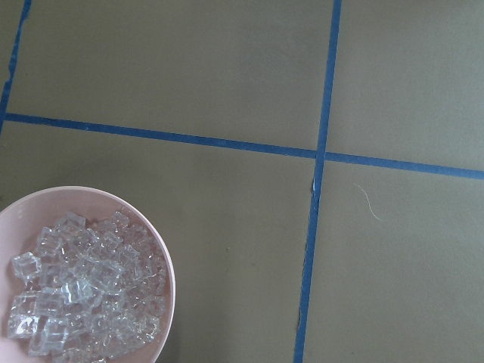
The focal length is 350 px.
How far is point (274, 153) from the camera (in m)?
0.43
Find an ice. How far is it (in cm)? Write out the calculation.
Pixel: (26, 264)
Edge pixels: (22, 254), (32, 279)
Apparent span = sqrt((32 - 22)**2 + (279 - 254)**2) = 27 px
Actual span ~ 2.8 cm
Distance from the camera = focal length * actual span / apparent span = 350 * 2.8 / 27 = 36.3 cm
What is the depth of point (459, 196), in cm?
41.4
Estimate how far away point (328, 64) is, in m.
0.44
